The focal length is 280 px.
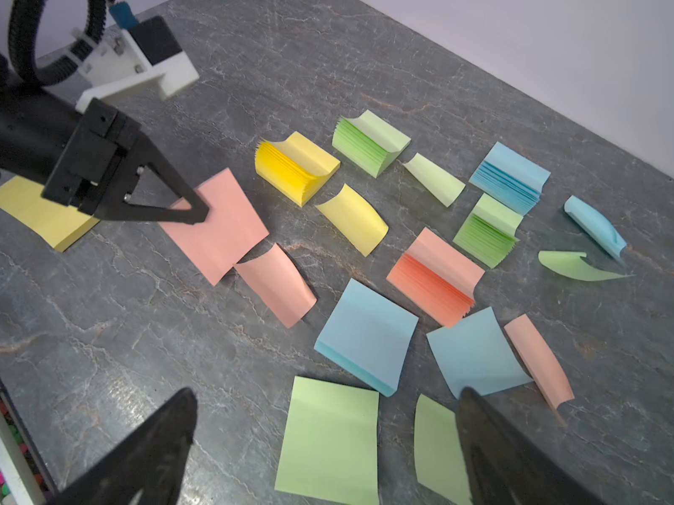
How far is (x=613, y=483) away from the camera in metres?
0.26

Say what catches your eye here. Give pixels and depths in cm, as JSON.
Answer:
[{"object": "green page", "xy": [439, 449], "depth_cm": 25.4}, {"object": "loose curled salmon page", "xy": [275, 284], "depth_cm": 29.9}]

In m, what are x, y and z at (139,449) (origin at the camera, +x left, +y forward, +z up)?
(0.048, 0.067, -0.044)

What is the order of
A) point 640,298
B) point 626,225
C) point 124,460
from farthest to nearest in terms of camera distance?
point 626,225, point 640,298, point 124,460

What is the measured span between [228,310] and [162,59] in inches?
8.14

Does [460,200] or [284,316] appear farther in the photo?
[460,200]

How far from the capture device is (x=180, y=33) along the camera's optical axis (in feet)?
1.49

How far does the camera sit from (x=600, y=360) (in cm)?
30.1

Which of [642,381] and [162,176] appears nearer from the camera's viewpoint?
[162,176]

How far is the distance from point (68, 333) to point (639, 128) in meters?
0.73

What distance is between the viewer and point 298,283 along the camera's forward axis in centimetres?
30.2

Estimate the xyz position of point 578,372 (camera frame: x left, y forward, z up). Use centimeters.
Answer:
(-23.6, 29.4, -11.0)

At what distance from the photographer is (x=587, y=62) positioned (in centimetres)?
39.9

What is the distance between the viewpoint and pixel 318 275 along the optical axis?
0.31 metres

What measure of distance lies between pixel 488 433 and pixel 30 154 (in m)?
0.26

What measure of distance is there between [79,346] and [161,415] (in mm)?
270

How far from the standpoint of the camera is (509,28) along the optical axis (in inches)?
16.93

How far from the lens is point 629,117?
40.6cm
